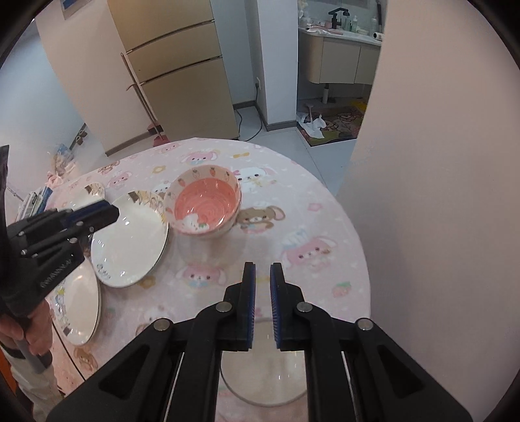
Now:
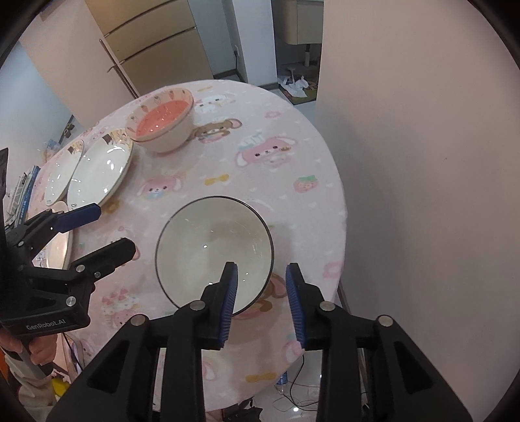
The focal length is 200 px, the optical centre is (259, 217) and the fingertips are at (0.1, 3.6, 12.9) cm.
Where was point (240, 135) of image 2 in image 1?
[284, 230]
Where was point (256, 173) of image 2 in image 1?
[300, 276]
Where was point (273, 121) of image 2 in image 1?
[316, 216]
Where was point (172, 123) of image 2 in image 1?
[220, 221]
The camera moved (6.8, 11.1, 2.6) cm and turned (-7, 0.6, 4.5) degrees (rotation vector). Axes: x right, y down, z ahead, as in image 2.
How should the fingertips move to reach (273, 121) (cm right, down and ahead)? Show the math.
Same point in image 1: (316, 216)
Lens distortion: too large to triangulate
Depth ~ 30.9 cm
Right of the camera ~ 2.4 cm
Down from the camera ~ -16.1 cm
From the fingertips = (right, down, depth) - fingertips = (2.4, -16.1, 30.9) - (0.1, 3.6, 12.9) = (2.3, -19.7, 18.0) cm
Between the fingers? no
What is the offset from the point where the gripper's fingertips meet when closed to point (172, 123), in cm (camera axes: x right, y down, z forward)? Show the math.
Same point in image 1: (220, 221)
Lens distortion: too large to triangulate
Depth ~ 23.8 cm
Right of the camera ~ -12.1 cm
Down from the camera ~ -13.1 cm
From the fingertips = (right, down, depth) - fingertips = (-12.1, -13.1, 23.8) - (0.1, 3.6, 12.9) = (-12.2, -16.7, 10.9) cm
Between the fingers? no
